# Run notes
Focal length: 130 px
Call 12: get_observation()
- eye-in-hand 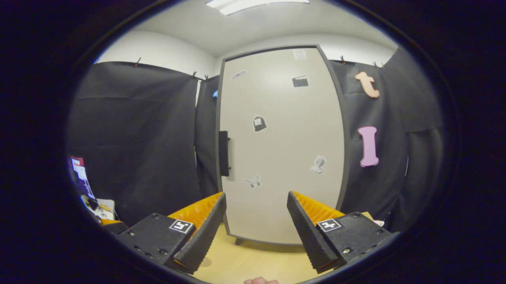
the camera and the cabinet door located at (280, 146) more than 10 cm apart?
Yes.
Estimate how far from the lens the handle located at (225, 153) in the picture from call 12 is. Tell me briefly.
It's 38.9 cm away.
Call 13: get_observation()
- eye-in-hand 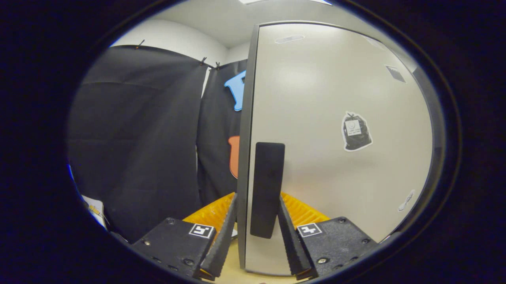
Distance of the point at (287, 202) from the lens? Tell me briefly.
That's 11.6 cm.
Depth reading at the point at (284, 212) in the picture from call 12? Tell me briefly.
It's roughly 33.1 cm from the lens.
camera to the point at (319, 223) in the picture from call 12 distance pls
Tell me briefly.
Approximately 6.6 cm.
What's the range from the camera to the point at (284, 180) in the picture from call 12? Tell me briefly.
Maybe 33.5 cm.
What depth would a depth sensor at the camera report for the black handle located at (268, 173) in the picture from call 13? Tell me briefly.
Estimated at 13.6 cm.
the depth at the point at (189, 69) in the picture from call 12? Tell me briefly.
132.2 cm or so.
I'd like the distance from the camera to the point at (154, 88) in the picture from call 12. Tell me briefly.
Roughly 80.5 cm.
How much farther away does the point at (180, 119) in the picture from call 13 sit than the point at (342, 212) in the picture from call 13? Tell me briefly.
Just about 30.9 cm.
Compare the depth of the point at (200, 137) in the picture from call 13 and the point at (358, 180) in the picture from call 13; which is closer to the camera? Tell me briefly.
The point at (358, 180) in the picture from call 13 sits closer.
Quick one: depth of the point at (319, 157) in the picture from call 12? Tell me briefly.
Roughly 30.0 cm from the viewpoint.
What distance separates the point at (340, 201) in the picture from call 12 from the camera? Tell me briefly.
I'd say 26.6 cm.
